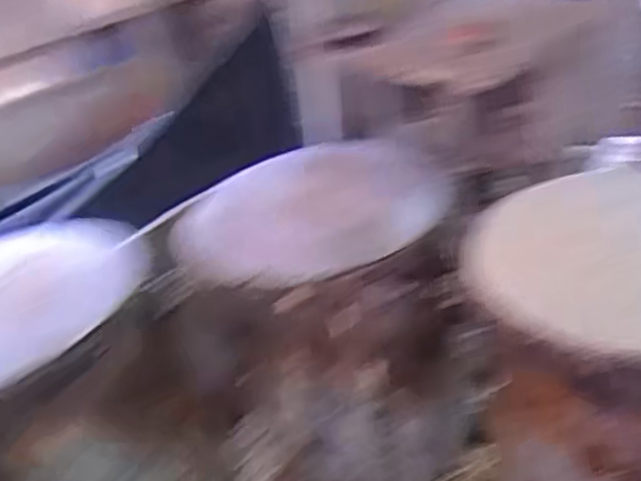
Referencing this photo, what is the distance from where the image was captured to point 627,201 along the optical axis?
2.764ft

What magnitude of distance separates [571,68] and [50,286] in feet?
3.050

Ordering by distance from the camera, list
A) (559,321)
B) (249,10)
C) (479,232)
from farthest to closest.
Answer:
(249,10) → (479,232) → (559,321)

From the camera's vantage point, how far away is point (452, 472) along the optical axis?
1.114 meters

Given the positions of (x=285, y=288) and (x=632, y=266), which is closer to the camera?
(x=632, y=266)

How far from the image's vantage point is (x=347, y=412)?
3.199 ft

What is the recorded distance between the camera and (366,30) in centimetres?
121.2

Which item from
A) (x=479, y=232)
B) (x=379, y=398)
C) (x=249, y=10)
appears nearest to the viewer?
(x=479, y=232)

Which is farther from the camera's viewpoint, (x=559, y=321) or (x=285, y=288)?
(x=285, y=288)

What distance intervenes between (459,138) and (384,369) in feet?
1.740

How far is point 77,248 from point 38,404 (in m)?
0.303

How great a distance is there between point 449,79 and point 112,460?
2.428 feet

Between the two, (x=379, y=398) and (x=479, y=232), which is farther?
(x=379, y=398)

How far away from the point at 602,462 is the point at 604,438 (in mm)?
38

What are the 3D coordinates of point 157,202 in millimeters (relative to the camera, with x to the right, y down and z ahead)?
(-425, -95, 1890)

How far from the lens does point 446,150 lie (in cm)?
127.3

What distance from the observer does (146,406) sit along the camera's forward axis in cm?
104.4

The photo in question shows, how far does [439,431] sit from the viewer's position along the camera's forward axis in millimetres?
1062

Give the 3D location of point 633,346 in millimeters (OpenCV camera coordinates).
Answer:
(320, 107, 636)

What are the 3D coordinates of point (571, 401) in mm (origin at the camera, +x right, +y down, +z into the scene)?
(283, 181, 708)

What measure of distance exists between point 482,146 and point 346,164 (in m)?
0.306

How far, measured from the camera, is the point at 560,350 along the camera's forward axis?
65.7cm

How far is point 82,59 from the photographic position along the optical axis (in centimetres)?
191.9
